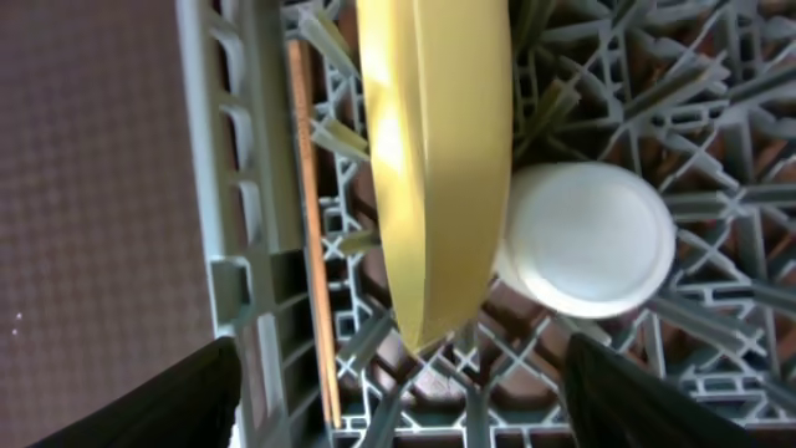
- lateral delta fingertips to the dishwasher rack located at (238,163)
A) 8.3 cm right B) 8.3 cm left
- B
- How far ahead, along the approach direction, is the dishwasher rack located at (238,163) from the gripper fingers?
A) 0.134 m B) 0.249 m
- A
